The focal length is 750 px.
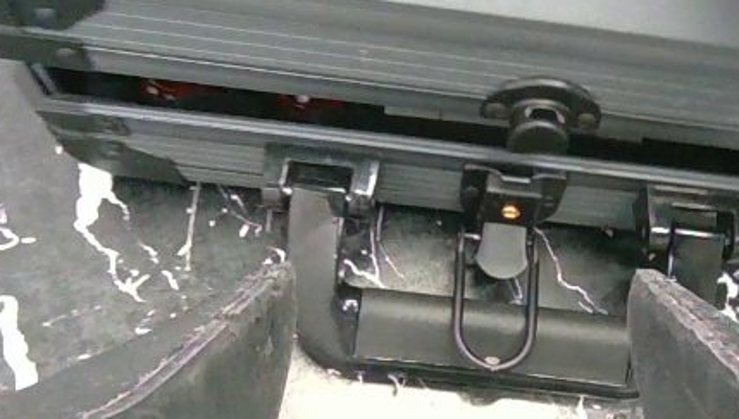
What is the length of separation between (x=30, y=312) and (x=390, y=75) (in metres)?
0.15

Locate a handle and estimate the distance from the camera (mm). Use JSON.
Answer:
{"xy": [478, 331], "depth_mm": 234}

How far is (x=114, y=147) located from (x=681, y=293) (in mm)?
196

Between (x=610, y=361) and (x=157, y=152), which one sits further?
(x=157, y=152)

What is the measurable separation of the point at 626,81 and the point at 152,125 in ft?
0.47

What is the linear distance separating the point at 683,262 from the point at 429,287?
3.42 inches

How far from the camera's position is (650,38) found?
6.87 inches

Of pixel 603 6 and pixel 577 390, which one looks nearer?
pixel 603 6

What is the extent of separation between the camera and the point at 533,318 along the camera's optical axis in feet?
0.76

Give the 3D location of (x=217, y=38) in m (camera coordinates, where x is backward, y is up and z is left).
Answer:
(-0.200, 0.044, 0.039)

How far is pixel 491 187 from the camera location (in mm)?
225

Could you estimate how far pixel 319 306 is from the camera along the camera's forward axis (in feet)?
0.79

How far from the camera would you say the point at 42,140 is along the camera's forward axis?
29.5 cm

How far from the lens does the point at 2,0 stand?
0.20m

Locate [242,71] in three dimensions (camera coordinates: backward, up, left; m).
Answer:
(-0.209, 0.038, 0.034)

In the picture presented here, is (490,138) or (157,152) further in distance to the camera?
(157,152)

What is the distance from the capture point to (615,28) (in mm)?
174

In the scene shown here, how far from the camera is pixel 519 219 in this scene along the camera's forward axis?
237mm
